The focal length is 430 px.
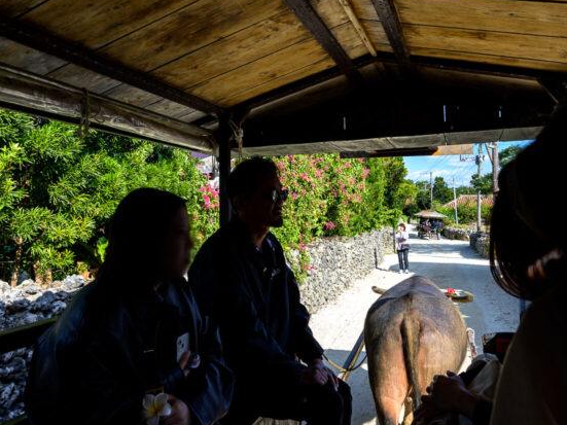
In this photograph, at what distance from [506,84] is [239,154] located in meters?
2.16

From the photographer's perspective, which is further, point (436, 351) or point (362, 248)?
point (362, 248)

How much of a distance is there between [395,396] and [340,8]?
10.8 feet

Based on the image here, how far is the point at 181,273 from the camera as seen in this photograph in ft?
6.54

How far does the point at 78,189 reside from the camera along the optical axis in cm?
838

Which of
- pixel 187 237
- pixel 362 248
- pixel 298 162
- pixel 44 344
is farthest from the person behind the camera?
pixel 362 248

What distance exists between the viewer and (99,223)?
8.70 m

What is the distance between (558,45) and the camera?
254cm

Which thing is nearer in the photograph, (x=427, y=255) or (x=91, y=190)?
(x=91, y=190)

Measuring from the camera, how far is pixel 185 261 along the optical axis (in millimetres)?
2007

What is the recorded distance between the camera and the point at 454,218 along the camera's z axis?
4013 cm

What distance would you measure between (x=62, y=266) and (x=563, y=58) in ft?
27.2

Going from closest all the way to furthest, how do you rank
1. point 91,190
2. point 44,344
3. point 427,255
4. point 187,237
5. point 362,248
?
point 44,344 → point 187,237 → point 91,190 → point 362,248 → point 427,255

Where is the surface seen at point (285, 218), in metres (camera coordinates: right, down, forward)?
(0.01, 0.15, 9.73)

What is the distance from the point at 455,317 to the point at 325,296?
6.44m

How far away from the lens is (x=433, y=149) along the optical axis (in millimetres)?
4512

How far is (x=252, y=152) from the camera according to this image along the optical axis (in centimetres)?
413

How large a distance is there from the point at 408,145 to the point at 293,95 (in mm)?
1181

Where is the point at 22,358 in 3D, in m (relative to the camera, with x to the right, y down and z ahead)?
(-2.93, 1.64, 4.59)

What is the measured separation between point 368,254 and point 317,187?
6.37m

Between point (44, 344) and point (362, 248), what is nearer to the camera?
point (44, 344)

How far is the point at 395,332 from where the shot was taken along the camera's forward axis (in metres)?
4.23

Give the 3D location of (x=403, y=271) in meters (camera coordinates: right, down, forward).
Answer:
(4.45, 2.23, 16.80)
